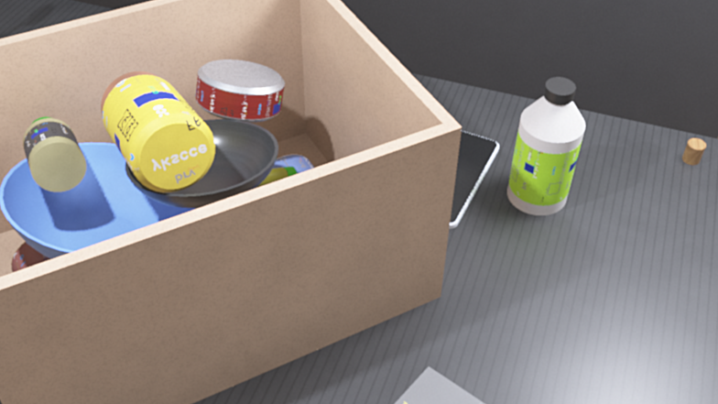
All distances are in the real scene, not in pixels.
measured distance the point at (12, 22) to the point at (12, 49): 46.2 cm
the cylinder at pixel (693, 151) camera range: 97.8 cm
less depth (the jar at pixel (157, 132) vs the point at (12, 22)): The jar at pixel (157, 132)
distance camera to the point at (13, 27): 118.3 cm
